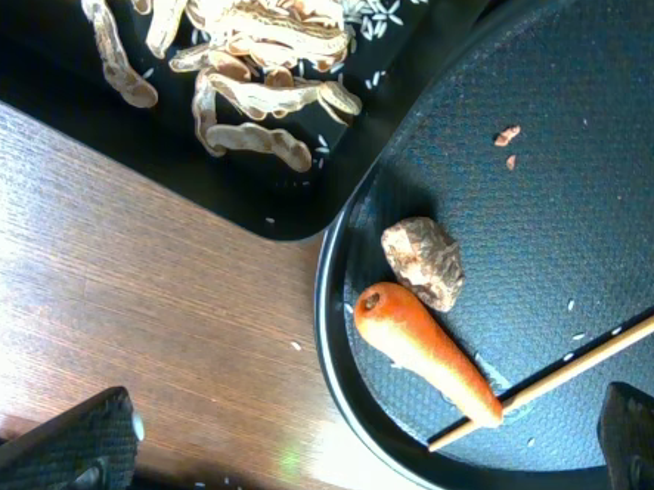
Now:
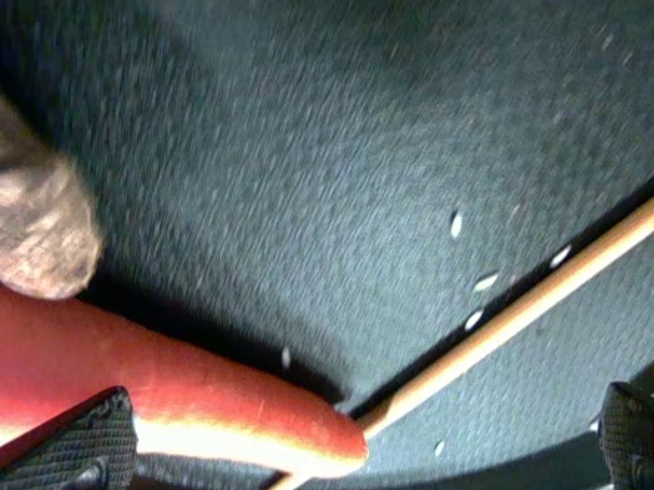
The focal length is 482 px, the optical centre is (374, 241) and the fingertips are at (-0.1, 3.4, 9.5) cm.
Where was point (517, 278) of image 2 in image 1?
[593, 338]
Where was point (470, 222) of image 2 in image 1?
[576, 305]
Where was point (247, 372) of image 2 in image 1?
[465, 358]
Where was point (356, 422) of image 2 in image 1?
[500, 402]
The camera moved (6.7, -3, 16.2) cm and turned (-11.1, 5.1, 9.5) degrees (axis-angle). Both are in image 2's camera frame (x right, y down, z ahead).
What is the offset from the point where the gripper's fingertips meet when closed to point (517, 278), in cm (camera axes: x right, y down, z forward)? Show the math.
In image 1: (593, 338)
Lens distortion: small
Without the rotation = (593, 338) rotated by (11.1, -5.1, -9.5) degrees = (546, 210)
Parallax in y = 210 - 278 = -68 px
Pixels from centre = 210 - 241 = -31 px
Depth = (focal length * move down - pixels from centre * move ahead) / parallax = (482 * (-3) - (-31) * 16.2) / (-68) = (-1446 - (-502.2)) / (-68) = -943.8 / (-68) = 13.9 cm
Right of the camera = (x - centre x) * depth / focal length = (517 - 374) * 13.9 / 482 = 4.1 cm
Down from the camera = (y - centre y) * depth / focal length = (278 - 241) * 13.9 / 482 = 1.1 cm
From the fingertips = (right, down, depth) - fingertips = (4.1, 1.1, 13.9) - (-0.1, 3.4, 9.5) = (4.2, -2.3, 4.4) cm
If I closed now, would that point be between the fingertips? no
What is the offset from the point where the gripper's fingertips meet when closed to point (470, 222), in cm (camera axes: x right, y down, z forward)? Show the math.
In image 1: (576, 305)
Lens distortion: small
Without the rotation = (576, 305) rotated by (11.1, -5.1, -9.5) degrees = (527, 181)
Parallax in x = 527 - 470 = 57 px
Pixels from centre = 527 - 374 = 153 px
Depth = (focal length * move right - pixels from centre * move ahead) / parallax = (482 * 6.7 - 153 * 16.2) / 57 = (3229.4 - 2478.6) / 57 = 750.8 / 57 = 13.2 cm
Right of the camera = (x - centre x) * depth / focal length = (470 - 374) * 13.2 / 482 = 2.6 cm
Down from the camera = (y - centre y) * depth / focal length = (222 - 241) * 13.2 / 482 = -0.5 cm
From the fingertips = (right, down, depth) - fingertips = (2.6, -0.5, 13.2) - (-0.1, 3.4, 9.5) = (2.7, -3.9, 3.7) cm
If I closed now, would that point be between the fingertips? no
